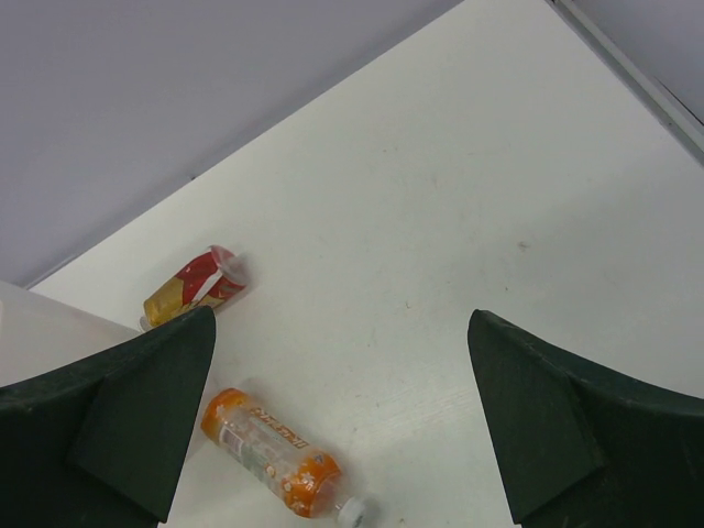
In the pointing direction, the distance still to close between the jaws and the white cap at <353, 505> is 1 cm.
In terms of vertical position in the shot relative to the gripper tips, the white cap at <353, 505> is further down.
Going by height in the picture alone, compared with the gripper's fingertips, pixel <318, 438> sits lower.
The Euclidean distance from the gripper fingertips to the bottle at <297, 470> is 35 cm.
